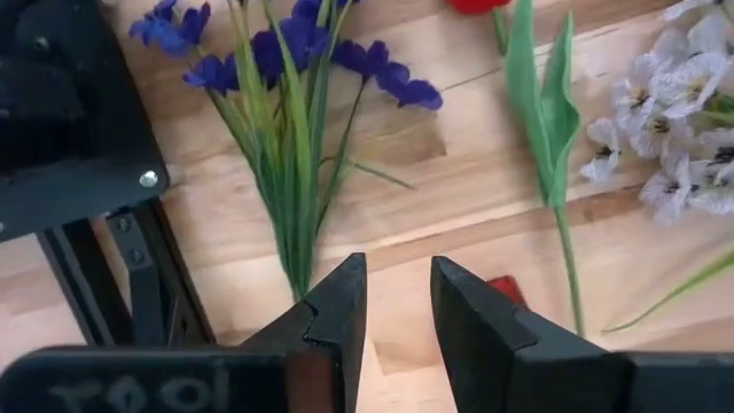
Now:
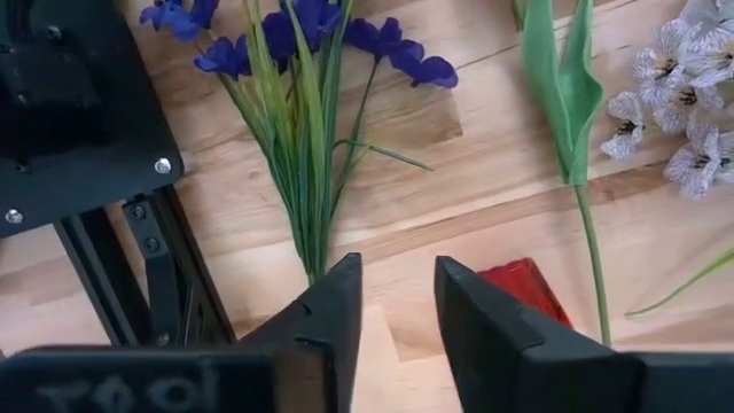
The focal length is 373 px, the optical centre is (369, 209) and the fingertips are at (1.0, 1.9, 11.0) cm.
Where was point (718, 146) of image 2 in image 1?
[689, 173]
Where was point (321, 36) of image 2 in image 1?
[309, 56]
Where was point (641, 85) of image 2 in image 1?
[617, 113]
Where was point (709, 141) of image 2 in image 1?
[680, 168]
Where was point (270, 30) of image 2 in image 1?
[258, 49]
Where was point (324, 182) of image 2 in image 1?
[310, 196]
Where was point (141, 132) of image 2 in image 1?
[127, 145]
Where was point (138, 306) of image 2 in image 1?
[120, 318]
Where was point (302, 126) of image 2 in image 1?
[288, 141]
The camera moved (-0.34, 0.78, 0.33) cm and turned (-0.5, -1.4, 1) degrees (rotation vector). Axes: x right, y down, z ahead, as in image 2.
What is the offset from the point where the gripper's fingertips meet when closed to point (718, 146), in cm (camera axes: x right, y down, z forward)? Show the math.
In image 1: (689, 173)
Lens distortion: small
With the camera's turn undone = (689, 173) rotated by (0.5, 1.4, -1) degrees = (705, 163)
Parallax in y = 163 - 146 = 17 px
Pixels from centre = 163 - 209 = -46 px
Depth = (focal length · move down - pixels from centre · move ahead) / parallax = (373 · 0.78 - (-46) · 0.33) / 17 = (290.94 - (-15.18)) / 17 = 306.12 / 17 = 18.0 cm
Right of the camera ≈ 17.1 cm
Down from the camera ≈ -3.1 cm
Offset = (right, down, depth) - fingertips = (17.1, -3.1, 18.0) - (1.0, 1.9, 11.0) = (16.1, -5.0, 7.0) cm
Would the fingertips close on that exact spot? no
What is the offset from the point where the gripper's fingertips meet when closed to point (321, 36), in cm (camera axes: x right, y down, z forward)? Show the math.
In image 1: (309, 56)
Lens distortion: small
With the camera's turn undone = (309, 56) rotated by (0.5, 1.4, -1) degrees = (315, 54)
Parallax in y = 54 - 36 = 18 px
Pixels from centre = 54 - 209 = -155 px
Depth = (focal length · move down - pixels from centre · move ahead) / parallax = (373 · 0.78 - (-155) · 0.33) / 18 = (290.94 - (-51.15)) / 18 = 342.09 / 18 = 19.0 cm
Right of the camera = (x - centre x) · depth / focal length = (321 - 369) · 19.0 / 373 = -2.4 cm
Down from the camera = (y - centre y) · depth / focal length = (36 - 209) · 19.0 / 373 = -8.8 cm
Offset = (right, down, depth) - fingertips = (-2.4, -8.8, 19.0) - (1.0, 1.9, 11.0) = (-3.4, -10.7, 8.0) cm
Would the fingertips close on that exact spot? no
